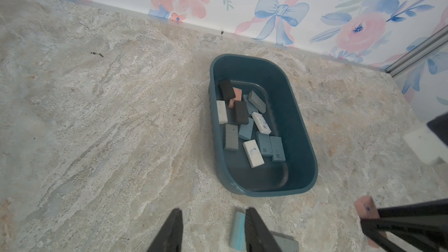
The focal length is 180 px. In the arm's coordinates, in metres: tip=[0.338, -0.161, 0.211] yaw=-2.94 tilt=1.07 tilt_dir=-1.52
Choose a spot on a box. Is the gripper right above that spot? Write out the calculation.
Box: at (268, 173)
Going straight down, the gripper lands at: (175, 229)
Error right in the image ≈ 0.152 m
Error up in the image ≈ 0.080 m
Image right, in the arm's axes = (cos(yaw), sin(yaw)) = (cos(-2.94), sin(-2.94)) = (-0.980, -0.200)
Image up, in the arm's axes = (-sin(yaw), cos(yaw)) = (0.200, -0.980)
Move = error right × image right + error up × image up = 0.152 × (-0.980, -0.200) + 0.080 × (0.200, -0.980) = (-0.133, -0.109) m
Goal = tip + move = (0.338, -0.161) + (-0.133, -0.109) = (0.205, -0.270) m
Length of the move = √((-0.133)² + (-0.109)²) = 0.172 m
Lined up (within 0.02 m)? 0.172 ≥ 0.02, so no
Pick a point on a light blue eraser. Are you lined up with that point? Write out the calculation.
Light blue eraser: at (238, 230)
Going straight down, the gripper lands at: (175, 229)
Error right in the image ≈ 0.088 m
Error up in the image ≈ -0.001 m
Image right, in the arm's axes = (cos(yaw), sin(yaw)) = (cos(-2.94), sin(-2.94)) = (-0.980, -0.200)
Image up, in the arm's axes = (-sin(yaw), cos(yaw)) = (0.200, -0.980)
Move = error right × image right + error up × image up = 0.088 × (-0.980, -0.200) + (-0.001) × (0.200, -0.980) = (-0.086, -0.017) m
Goal = tip + move = (0.338, -0.161) + (-0.086, -0.017) = (0.252, -0.178) m
Length of the move = √((-0.086)² + (-0.017)²) = 0.088 m
Lined up (within 0.02 m)? 0.088 ≥ 0.02, so no
